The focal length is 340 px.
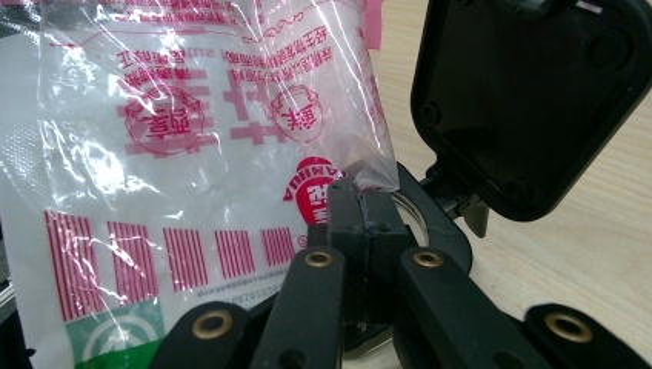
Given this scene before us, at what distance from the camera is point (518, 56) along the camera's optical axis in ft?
0.316

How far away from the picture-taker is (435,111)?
139mm

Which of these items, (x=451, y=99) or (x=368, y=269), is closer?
(x=368, y=269)

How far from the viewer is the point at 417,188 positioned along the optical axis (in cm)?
14.5

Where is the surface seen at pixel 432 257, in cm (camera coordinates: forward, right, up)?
(7.4, 2.4, -1.6)

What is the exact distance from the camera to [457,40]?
116 mm

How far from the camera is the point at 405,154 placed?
26.3cm

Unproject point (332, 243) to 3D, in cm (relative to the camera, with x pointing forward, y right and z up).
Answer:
(8.0, 0.2, -1.4)

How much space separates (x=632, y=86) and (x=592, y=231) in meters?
0.160

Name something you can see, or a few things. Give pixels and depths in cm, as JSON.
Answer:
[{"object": "black lidded jar", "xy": [531, 108], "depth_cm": 9.8}]

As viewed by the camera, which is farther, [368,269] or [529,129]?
[529,129]

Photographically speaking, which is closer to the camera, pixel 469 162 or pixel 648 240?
pixel 469 162

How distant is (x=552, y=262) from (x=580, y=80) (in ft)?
0.478

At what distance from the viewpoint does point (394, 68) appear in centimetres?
32.9

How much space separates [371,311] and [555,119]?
7.3cm

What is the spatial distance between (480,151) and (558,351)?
0.281 feet

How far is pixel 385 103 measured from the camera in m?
0.302

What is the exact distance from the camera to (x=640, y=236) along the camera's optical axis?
0.620ft
